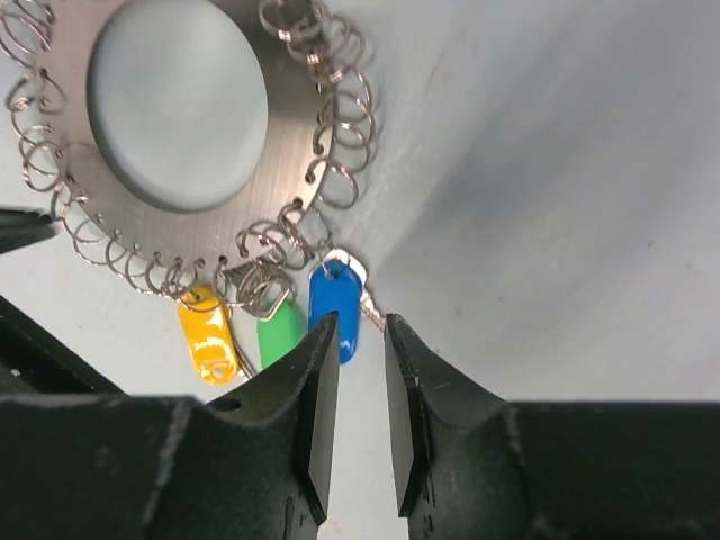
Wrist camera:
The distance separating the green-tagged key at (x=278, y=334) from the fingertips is 7 centimetres.
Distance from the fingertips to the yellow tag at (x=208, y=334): 9 centimetres.
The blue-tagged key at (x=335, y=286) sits 4 centimetres from the gripper's fingertips.
